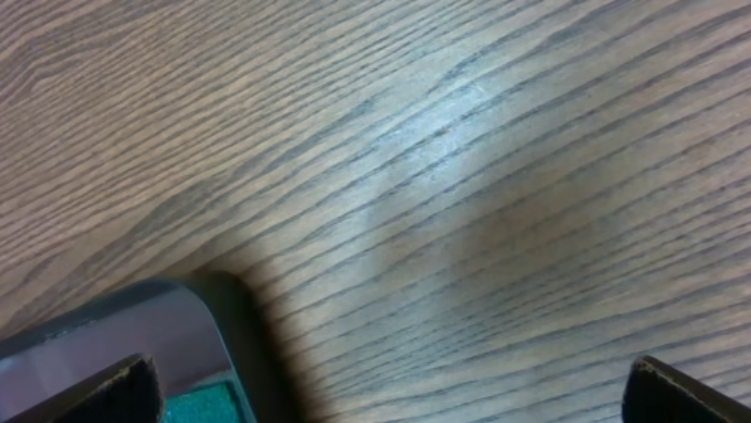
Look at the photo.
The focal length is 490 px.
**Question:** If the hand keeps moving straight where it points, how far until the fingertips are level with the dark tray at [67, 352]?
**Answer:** about 121 mm

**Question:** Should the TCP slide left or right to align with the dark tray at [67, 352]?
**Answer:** left

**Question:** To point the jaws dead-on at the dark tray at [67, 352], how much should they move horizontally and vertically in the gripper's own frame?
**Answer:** left 167 mm, down 102 mm

